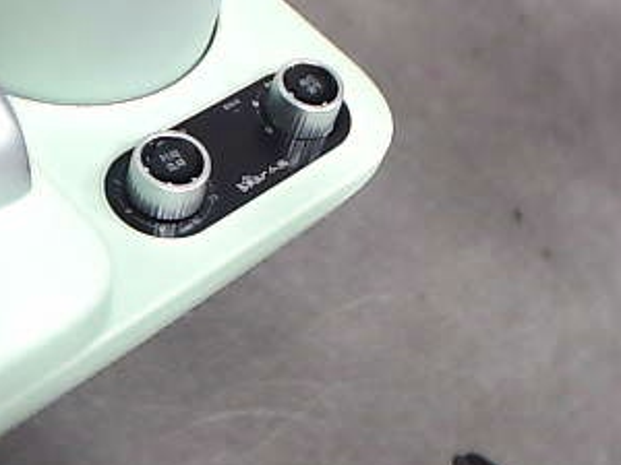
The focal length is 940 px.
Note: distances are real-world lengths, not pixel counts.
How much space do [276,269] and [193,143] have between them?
0.092 metres

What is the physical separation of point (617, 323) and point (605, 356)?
0.024 m

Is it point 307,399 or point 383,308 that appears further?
point 383,308

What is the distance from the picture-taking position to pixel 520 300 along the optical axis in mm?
491

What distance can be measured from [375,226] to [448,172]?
64mm

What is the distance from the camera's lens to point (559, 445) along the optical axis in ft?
1.464

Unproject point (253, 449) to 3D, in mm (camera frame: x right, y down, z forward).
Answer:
(-24, 93, 398)

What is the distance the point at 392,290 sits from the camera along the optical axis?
1.541 ft

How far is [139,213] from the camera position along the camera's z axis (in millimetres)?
377

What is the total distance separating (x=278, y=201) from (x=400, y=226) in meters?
0.107

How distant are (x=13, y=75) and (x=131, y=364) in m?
0.134

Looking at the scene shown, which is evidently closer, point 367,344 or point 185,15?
point 185,15

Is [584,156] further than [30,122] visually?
Yes

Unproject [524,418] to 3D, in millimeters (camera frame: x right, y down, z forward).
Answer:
(99, 87, 449)

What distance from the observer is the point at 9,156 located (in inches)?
12.31

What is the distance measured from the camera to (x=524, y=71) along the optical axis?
23.56 inches

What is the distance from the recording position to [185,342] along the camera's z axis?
41.8 centimetres

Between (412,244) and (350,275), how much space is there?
43 millimetres

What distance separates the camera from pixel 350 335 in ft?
1.465

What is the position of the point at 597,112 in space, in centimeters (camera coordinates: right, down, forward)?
(17.1, -7.2, 59.5)

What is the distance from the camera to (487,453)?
432 millimetres

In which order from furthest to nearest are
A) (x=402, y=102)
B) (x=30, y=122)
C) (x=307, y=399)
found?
(x=402, y=102) → (x=307, y=399) → (x=30, y=122)

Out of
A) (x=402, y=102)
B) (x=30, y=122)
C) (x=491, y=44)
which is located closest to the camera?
(x=30, y=122)
